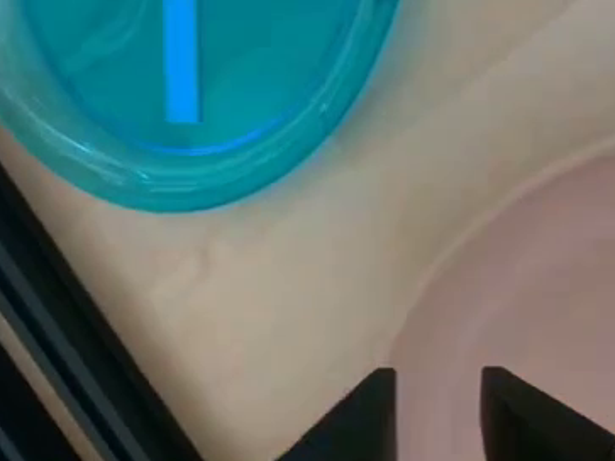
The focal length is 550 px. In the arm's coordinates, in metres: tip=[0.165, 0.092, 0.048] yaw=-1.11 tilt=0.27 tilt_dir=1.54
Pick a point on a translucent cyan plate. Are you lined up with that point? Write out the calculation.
Translucent cyan plate: at (170, 94)
Spot straight below the gripper: (464, 326)
Error right in the picture ≈ -0.093 m
Error up in the picture ≈ 0.070 m
Picture right, in the arm's axes = (cos(yaw), sin(yaw)) = (cos(-1.11), sin(-1.11)) = (0.445, -0.896)
Picture up, in the arm's axes = (-sin(yaw), cos(yaw)) = (0.896, 0.445)
Move = error right · picture right + error up · picture up = -0.093 · (0.445, -0.896) + 0.070 · (0.896, 0.445) = (0.021, 0.114) m
Target = tip + move = (0.165, 0.092) + (0.021, 0.114) = (0.186, 0.206) m
Length of the move = √(0.021² + 0.114²) = 0.116 m
Lined up (within 0.02 m)? 0.116 ≥ 0.02, so no
